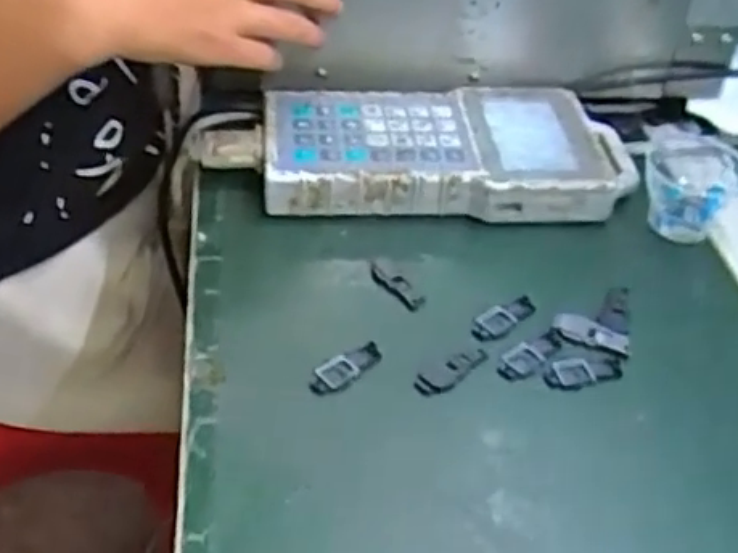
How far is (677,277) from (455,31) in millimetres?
209

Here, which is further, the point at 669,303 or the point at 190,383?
the point at 669,303

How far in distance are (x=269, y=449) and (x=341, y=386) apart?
0.050 meters

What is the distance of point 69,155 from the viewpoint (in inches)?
24.33

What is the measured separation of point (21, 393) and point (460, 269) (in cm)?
38.5

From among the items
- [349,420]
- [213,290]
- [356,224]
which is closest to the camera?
[349,420]

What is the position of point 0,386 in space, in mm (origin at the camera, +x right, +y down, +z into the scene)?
(-280, 84, 688)

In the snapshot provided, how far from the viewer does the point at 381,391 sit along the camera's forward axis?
1.413 feet

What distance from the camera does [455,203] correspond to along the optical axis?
20.38 inches

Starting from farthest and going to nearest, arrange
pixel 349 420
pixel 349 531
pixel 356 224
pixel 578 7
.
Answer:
pixel 578 7, pixel 356 224, pixel 349 420, pixel 349 531

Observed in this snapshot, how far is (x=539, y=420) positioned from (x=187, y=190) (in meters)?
0.249

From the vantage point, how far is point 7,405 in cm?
70.5

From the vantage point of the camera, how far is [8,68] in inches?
18.29

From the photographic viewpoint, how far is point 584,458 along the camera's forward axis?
40.3 centimetres

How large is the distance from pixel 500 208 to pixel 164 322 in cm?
27.3

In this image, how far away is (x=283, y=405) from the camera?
1.364 ft

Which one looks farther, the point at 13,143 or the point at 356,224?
the point at 13,143

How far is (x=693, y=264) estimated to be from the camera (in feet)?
1.736

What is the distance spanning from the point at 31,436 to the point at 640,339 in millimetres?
500

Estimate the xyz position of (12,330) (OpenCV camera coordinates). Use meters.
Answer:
(-0.256, 0.039, 0.647)

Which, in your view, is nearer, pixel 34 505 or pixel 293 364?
pixel 293 364

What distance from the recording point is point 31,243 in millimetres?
640

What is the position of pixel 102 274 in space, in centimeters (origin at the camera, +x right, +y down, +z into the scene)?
(-19.6, -0.2, 66.1)
